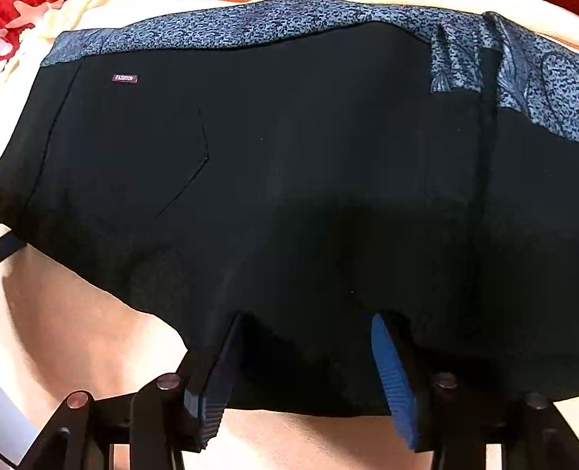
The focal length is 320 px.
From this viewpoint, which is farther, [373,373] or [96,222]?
[96,222]

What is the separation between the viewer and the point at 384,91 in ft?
0.408

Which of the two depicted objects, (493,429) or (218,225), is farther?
(218,225)

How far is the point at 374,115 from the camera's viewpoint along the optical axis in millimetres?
124

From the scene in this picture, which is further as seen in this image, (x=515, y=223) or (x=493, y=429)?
(x=515, y=223)

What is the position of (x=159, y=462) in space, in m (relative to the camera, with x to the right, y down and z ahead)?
(-0.026, 0.044, 0.047)

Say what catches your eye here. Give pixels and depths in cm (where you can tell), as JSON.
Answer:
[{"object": "speckled blue waistband", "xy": [575, 93]}, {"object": "soft peach sheet", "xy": [315, 468], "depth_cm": 11.6}]

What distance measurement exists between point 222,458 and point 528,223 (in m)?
0.172

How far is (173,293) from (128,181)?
0.223ft

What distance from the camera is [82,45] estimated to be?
0.691ft

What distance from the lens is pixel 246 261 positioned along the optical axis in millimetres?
130

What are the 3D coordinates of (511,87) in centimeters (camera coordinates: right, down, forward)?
(9.6, -6.5, 10.5)

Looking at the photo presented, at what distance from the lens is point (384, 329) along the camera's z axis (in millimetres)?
98

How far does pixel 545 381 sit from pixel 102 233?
0.228 metres

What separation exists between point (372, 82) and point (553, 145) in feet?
0.279

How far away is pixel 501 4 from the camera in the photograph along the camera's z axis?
12.9cm

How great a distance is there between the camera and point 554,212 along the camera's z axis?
9.4 cm

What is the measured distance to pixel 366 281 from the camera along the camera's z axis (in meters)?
0.116
